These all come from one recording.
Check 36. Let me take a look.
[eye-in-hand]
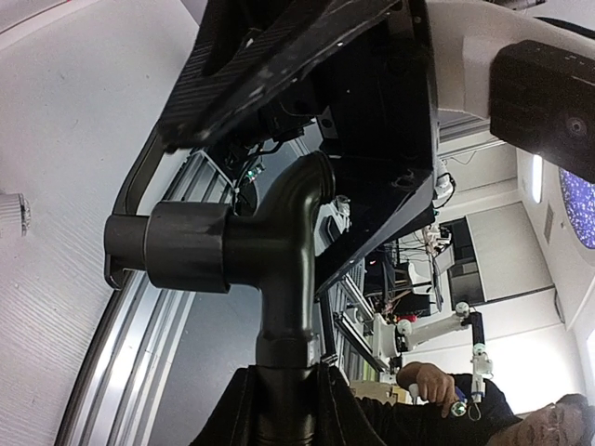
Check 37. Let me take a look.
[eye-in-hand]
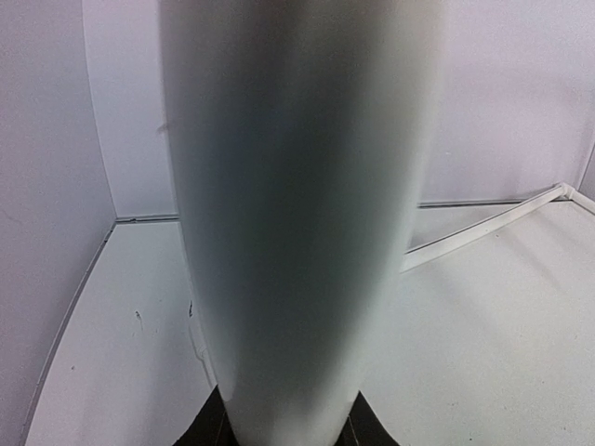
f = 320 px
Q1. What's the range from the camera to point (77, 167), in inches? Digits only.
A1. 14.9

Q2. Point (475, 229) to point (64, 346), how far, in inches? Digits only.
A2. 23.3

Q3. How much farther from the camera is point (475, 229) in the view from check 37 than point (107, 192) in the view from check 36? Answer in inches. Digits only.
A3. 5.4

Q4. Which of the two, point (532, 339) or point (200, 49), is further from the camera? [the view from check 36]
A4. point (532, 339)

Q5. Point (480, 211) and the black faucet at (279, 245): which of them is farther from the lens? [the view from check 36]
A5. point (480, 211)

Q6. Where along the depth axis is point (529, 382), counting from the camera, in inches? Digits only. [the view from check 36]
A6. 115.2

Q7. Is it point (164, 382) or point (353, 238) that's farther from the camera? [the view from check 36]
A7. point (164, 382)

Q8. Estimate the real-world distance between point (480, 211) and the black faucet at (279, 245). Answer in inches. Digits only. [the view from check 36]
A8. 235.3

